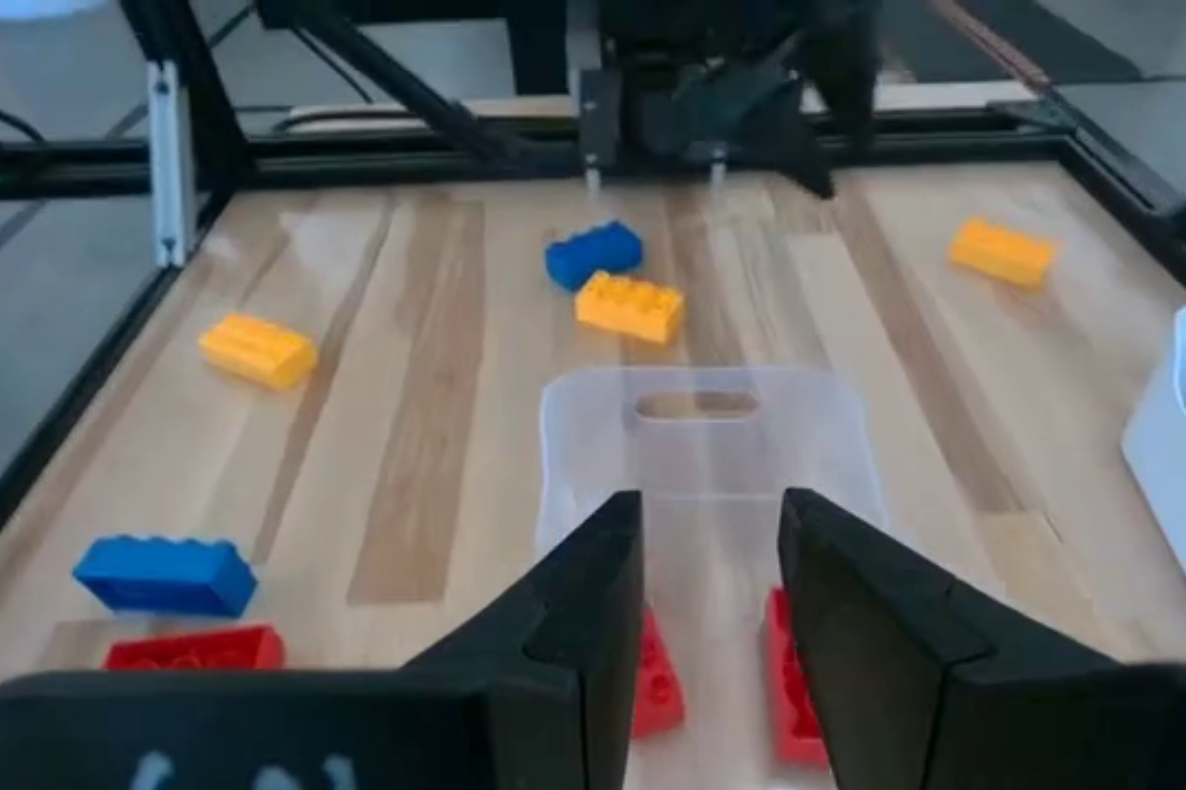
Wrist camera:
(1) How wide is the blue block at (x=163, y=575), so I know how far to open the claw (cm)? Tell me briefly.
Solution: 3.4 cm
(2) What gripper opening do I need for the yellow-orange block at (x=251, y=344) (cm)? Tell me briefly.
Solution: About 3.7 cm across.
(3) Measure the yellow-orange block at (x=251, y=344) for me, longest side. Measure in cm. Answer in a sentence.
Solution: It comes to about 6.7 cm.
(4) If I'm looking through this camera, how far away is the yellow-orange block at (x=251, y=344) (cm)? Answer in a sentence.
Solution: That's 43.4 cm.
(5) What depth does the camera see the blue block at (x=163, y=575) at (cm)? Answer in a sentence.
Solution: It's about 30.7 cm away.
